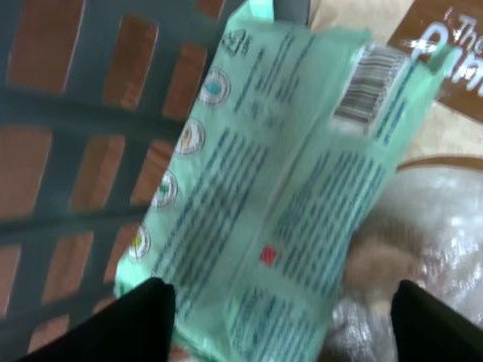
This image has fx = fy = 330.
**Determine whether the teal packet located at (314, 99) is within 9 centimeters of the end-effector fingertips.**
Yes.

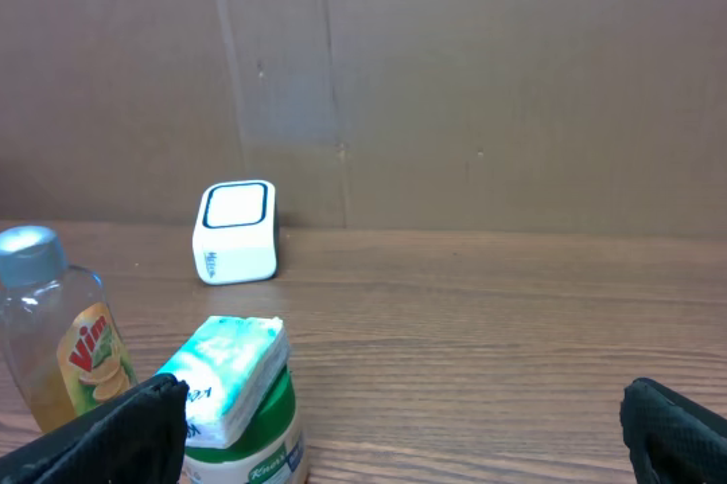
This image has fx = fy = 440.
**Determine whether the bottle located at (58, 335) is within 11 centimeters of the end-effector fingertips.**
No.

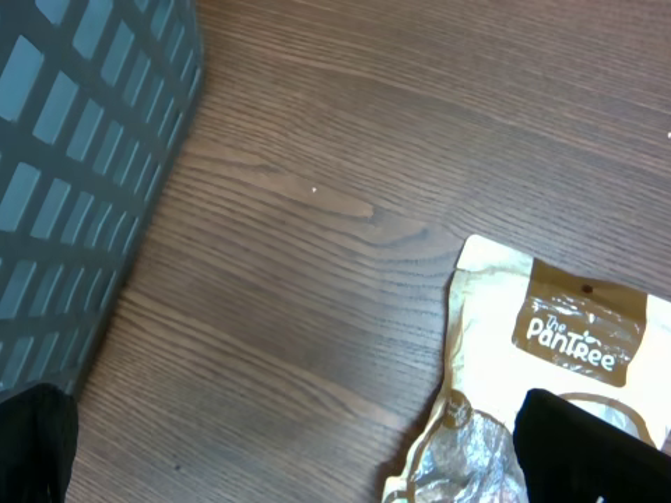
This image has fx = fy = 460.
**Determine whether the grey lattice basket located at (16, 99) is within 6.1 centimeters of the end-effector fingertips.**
No.

